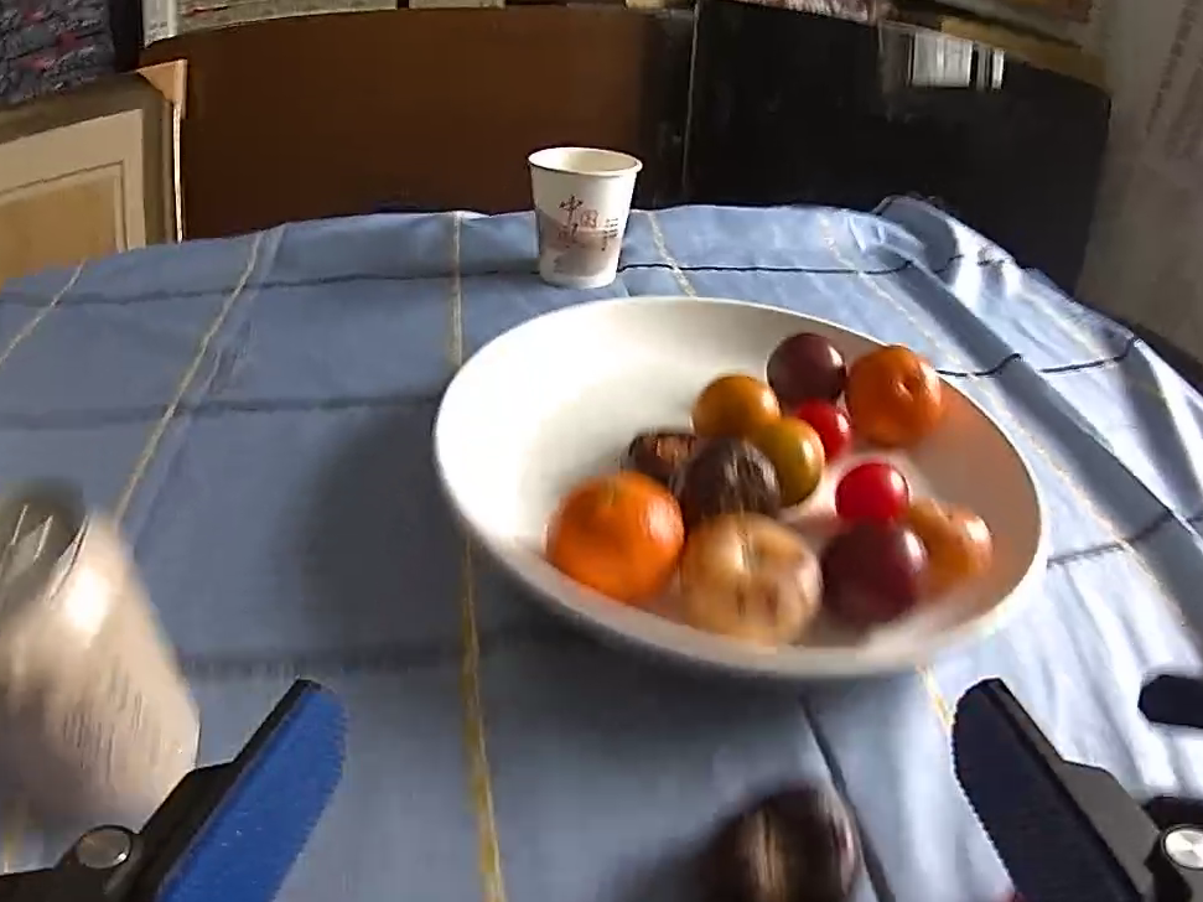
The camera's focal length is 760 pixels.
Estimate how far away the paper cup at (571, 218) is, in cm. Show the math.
Physical size ≈ 6.2 cm
Opposite edges: (534, 218), (628, 218)
Size in pixels = 628 - 534 = 94 px
Depth = focal length · physical size / size in pixels = 760 · 6.2 / 94 = 50.1 cm
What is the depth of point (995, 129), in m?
1.287
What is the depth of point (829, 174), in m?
1.269
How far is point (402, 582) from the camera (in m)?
0.270
